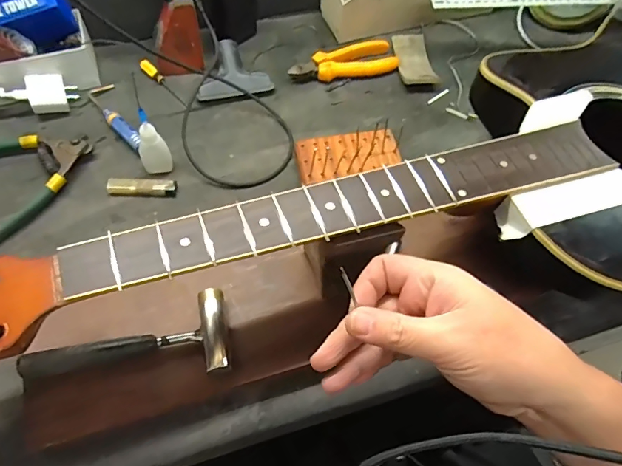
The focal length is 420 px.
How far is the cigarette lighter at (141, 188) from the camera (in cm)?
49.4
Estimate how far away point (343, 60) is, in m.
0.584
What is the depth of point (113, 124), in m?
0.533
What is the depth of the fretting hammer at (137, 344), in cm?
37.6
